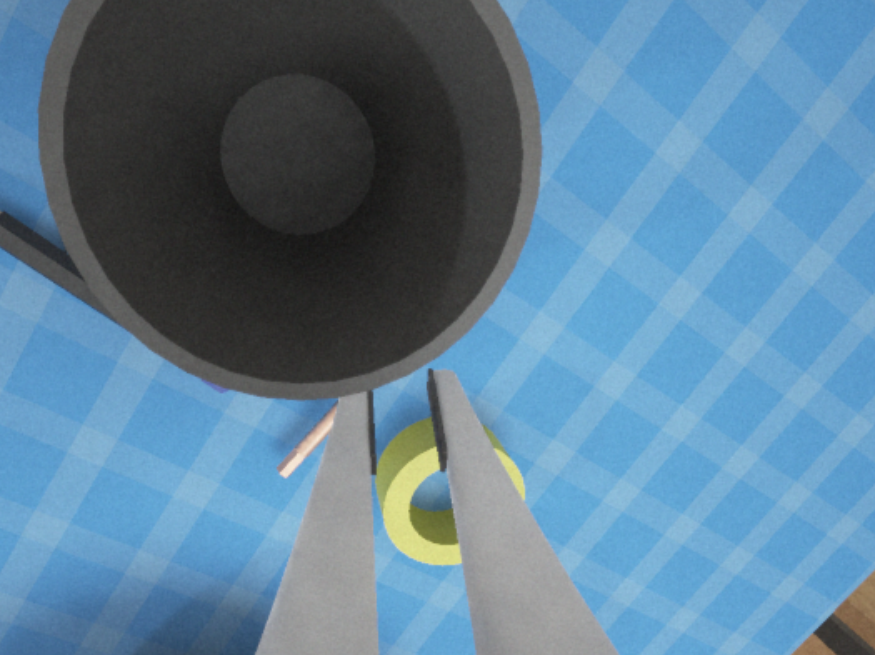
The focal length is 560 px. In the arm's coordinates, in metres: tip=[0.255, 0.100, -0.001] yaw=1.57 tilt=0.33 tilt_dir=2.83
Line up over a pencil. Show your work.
Pencil: at (32, 252)
Where the gripper would land: (380, 337)
Offset right in the picture ≈ -0.096 m
Offset up in the picture ≈ 0.036 m
Picture right, in the arm's axes = (cos(yaw), sin(yaw)) = (cos(1.57), sin(1.57)) = (0.001, 1.000)
Picture up, in the arm's axes = (-sin(yaw), cos(yaw)) = (-1.000, 0.001)
Move = offset right * picture right + offset up * picture up = -0.096 * (0.001, 1.000) + 0.036 * (-1.000, 0.001) = (-0.036, -0.096) m
New position = tip + move = (0.255, 0.100) + (-0.036, -0.096) = (0.219, 0.004) m
Length of the move = sqrt((-0.036)^2 + (-0.096)^2) = 0.103 m
Lined up already (within 0.02 m)? 0.103 >= 0.02, so no
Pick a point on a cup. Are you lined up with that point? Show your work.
Cup: at (290, 155)
Where the gripper would land: (380, 337)
Offset right in the picture ≈ -0.025 m
Offset up in the picture ≈ 0.058 m
Picture right, in the arm's axes = (cos(yaw), sin(yaw)) = (cos(1.57), sin(1.57)) = (0.001, 1.000)
Picture up, in the arm's axes = (-sin(yaw), cos(yaw)) = (-1.000, 0.001)
Move = offset right * picture right + offset up * picture up = -0.025 * (0.001, 1.000) + 0.058 * (-1.000, 0.001) = (-0.058, -0.025) m
New position = tip + move = (0.255, 0.100) + (-0.058, -0.025) = (0.197, 0.075) m
Length of the move = sqrt((-0.058)^2 + (-0.025)^2) = 0.063 m
Lined up (within 0.02 m)? 0.063 >= 0.02, so no
